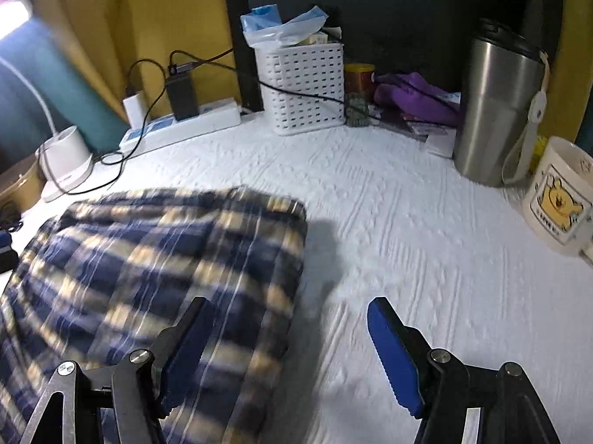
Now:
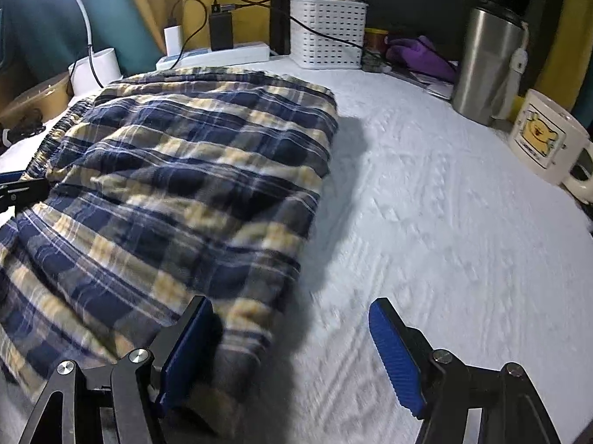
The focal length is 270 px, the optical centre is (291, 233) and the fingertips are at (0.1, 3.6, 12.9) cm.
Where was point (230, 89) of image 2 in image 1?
[176, 222]
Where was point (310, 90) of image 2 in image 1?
[270, 212]
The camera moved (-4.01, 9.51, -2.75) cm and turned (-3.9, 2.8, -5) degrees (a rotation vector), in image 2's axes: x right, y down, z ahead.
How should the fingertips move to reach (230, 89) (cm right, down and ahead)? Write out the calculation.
Same point in image 1: (176, 222)
Lens distortion: too large to triangulate
Depth ≈ 19.8 cm
Right of the camera ≈ -5.1 cm
Down from the camera ≈ -12.0 cm
Offset = (right, down, depth) - fingertips = (-5.1, -12.0, 19.8) - (0.1, 3.6, 12.9) = (-5.2, -15.6, 6.9) cm
Between the fingers? no
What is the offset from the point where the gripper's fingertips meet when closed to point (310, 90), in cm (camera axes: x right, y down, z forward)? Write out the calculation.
Same point in image 1: (270, 212)
Lens distortion: too large to triangulate
Depth ≈ 21.2 cm
Right of the camera ≈ 1.7 cm
Down from the camera ≈ -12.5 cm
Offset = (right, down, depth) - fingertips = (1.7, -12.5, 21.2) - (0.1, 3.6, 12.9) = (1.6, -16.1, 8.3) cm
Between the fingers? no
